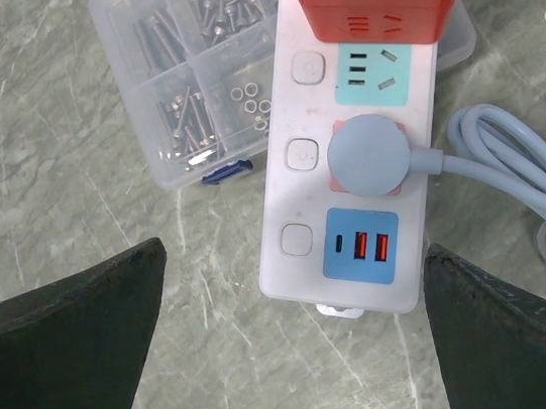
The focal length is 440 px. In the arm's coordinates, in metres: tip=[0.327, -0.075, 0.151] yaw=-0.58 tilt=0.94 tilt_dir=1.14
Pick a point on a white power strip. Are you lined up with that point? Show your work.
White power strip: pixel (308, 231)
Going straight down, the gripper lands at: (324, 239)
Error right in the image: about -0.007 m
Error up in the image: about 0.004 m
Image right, in the arm's axes = (cos(yaw), sin(yaw)) = (cos(-0.58), sin(-0.58)) = (0.836, -0.548)
Image up, in the arm's axes = (-sin(yaw), cos(yaw)) = (0.548, 0.836)
Move = error right * image right + error up * image up = -0.007 * (0.836, -0.548) + 0.004 * (0.548, 0.836) = (-0.004, 0.007) m
Target = tip + move = (0.327, -0.075) + (-0.004, 0.007) = (0.323, -0.068) m
Length of the move = sqrt((-0.004)^2 + 0.007^2) = 0.008 m
Lined up (within 0.02 m)? 0.008 < 0.02, so yes
